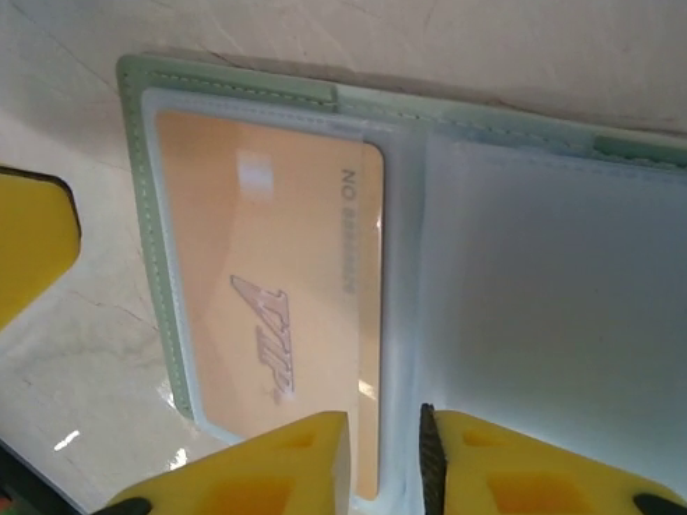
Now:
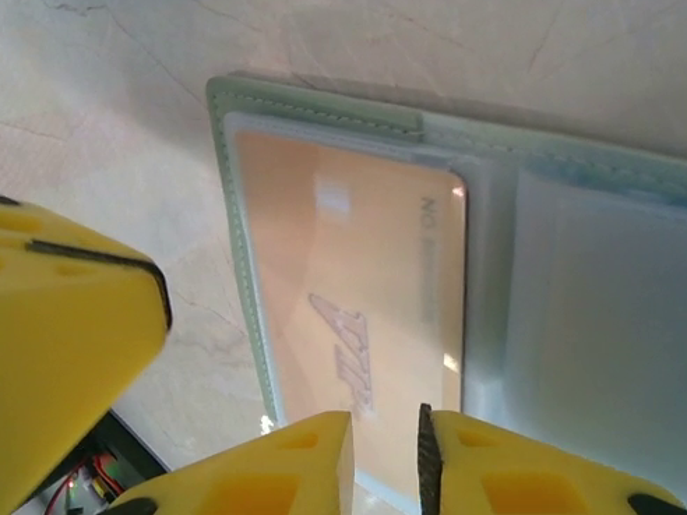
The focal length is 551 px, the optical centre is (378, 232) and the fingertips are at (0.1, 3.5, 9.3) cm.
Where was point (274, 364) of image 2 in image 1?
[190, 355]
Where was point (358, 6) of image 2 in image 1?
out of view
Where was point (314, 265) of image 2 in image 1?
[236, 245]
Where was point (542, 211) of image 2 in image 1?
[450, 174]
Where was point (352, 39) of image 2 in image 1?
[261, 10]
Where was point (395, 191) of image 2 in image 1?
[316, 164]
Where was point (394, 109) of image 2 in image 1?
[308, 82]
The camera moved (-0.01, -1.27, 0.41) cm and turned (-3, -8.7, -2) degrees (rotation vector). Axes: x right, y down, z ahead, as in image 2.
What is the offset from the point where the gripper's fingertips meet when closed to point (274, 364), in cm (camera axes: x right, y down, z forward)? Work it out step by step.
In image 1: (190, 355)
Lens distortion: small
Corrected for the turn = (190, 355) rotated by (3, 8.7, 2) degrees = (277, 316)
Parallax in y = 316 - 364 = -48 px
Pixels from centre = 316 - 232 = 84 px
Depth = (focal length * move down - pixels from centre * move ahead) / parallax = (551 * (-1.27) - 84 * 0.41) / (-48) = (-699.77 - 34.44) / (-48) = -734.21 / (-48) = 15.3 cm
Right of the camera = (x - centre x) * depth / focal length = (274 - 378) * 15.3 / 551 = -2.9 cm
Down from the camera = (y - centre y) * depth / focal length = (364 - 232) * 15.3 / 551 = 3.7 cm
Offset = (right, down, depth) - fingertips = (-2.9, 3.7, 15.3) - (0.1, 3.5, 9.3) = (-3.0, 0.2, 6.0) cm
Between the fingers? no
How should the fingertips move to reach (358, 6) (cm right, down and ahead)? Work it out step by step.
In image 1: out of view, so can't triangulate
Depth by eye ~ 9.2 cm
Right of the camera = (x - centre x) * depth / focal length = (358 - 378) * 9.2 / 551 = -0.3 cm
Down from the camera = (y - centre y) * depth / focal length = (6 - 232) * 9.2 / 551 = -3.8 cm
Offset = (right, down, depth) - fingertips = (-0.3, -3.8, 9.2) - (0.1, 3.5, 9.3) = (-0.4, -7.3, -0.1) cm
Between the fingers? no
